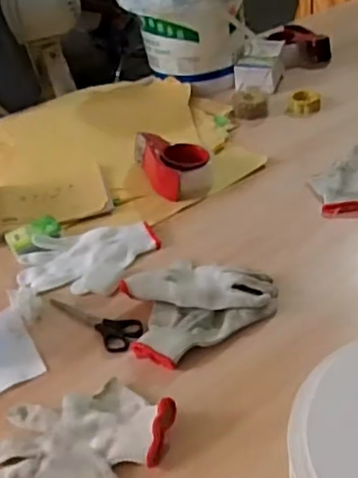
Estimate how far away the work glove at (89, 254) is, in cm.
87.1
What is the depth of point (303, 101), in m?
1.239
